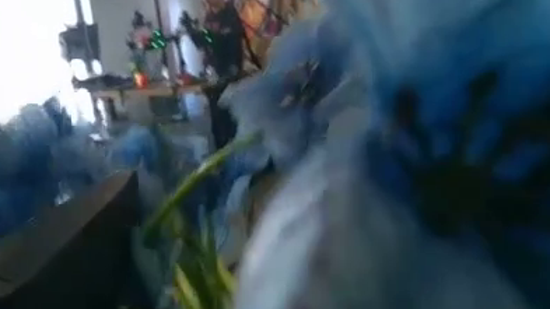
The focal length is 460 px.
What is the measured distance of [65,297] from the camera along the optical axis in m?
0.067

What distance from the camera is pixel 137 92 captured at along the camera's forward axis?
3.536 meters

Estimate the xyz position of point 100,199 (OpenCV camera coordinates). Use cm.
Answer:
(-3.3, 0.8, 8.4)

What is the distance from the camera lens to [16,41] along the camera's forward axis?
13.624 feet

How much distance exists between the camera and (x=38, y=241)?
67 millimetres

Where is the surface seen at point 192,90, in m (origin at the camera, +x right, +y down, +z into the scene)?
(-0.591, -0.461, 3.170)

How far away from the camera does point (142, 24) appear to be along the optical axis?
4176mm

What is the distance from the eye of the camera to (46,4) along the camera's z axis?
14.182 feet

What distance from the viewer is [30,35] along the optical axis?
4.231m

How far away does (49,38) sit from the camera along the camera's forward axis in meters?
4.330

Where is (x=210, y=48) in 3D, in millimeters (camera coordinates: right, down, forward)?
(-525, -864, 3592)

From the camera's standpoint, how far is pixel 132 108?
3697mm
